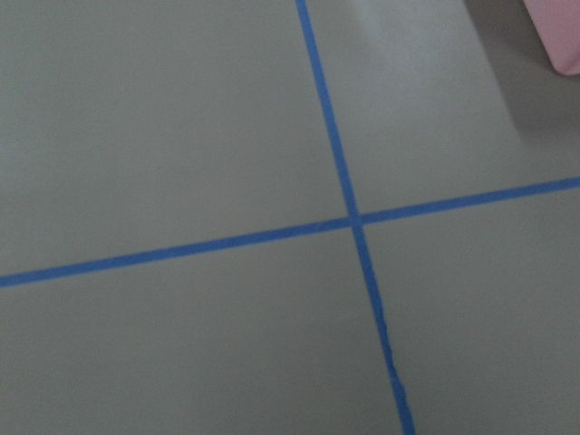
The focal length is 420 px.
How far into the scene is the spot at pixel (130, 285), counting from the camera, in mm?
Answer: 358 mm.
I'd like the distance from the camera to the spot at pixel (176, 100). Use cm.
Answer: 40.5 cm.
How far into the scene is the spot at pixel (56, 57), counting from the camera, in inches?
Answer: 16.4 in.
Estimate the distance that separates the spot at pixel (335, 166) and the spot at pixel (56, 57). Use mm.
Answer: 296 mm.
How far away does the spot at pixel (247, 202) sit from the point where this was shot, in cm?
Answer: 37.8 cm.
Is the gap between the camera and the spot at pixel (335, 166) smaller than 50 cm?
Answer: Yep.
